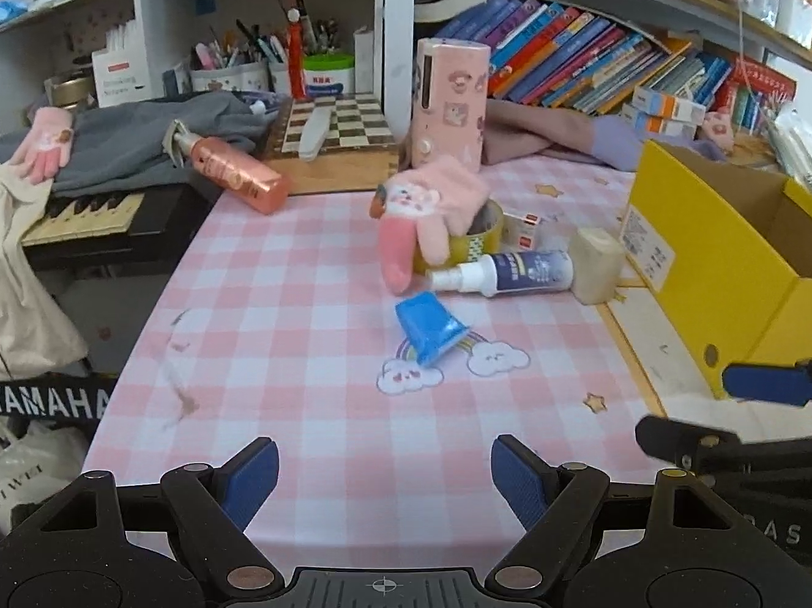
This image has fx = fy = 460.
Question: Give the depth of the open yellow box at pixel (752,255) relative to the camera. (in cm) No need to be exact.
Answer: Looks like 23 cm.

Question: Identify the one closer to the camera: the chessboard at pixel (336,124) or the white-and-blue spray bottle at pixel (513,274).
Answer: That's the white-and-blue spray bottle.

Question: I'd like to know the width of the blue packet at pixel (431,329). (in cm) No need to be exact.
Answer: Close to 5 cm.

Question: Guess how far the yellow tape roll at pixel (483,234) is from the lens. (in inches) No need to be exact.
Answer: About 13 in.

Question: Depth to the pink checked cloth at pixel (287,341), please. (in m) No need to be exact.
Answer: Somewhere near 0.31 m.

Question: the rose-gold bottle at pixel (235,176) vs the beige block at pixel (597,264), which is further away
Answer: That would be the rose-gold bottle.

